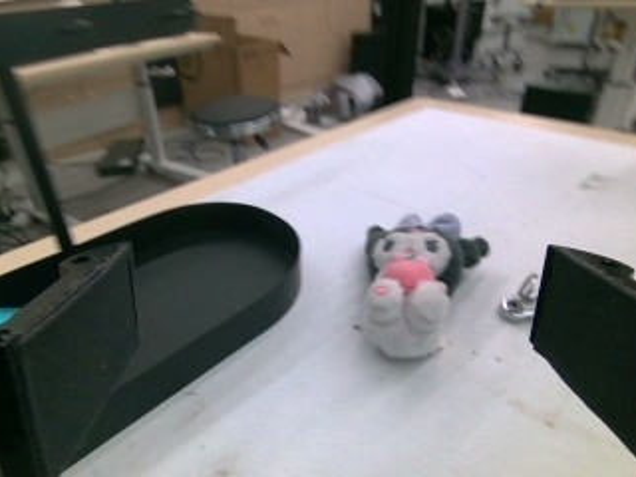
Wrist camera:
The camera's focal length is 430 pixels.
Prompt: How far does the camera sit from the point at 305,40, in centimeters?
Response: 322.3cm.

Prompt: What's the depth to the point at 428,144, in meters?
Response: 0.590m.

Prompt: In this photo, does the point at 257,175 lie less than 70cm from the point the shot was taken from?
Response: Yes.

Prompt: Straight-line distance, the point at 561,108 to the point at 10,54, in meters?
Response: 2.273m.

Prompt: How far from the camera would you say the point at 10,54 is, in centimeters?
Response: 22.6cm.

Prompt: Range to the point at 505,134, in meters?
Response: 0.618m.

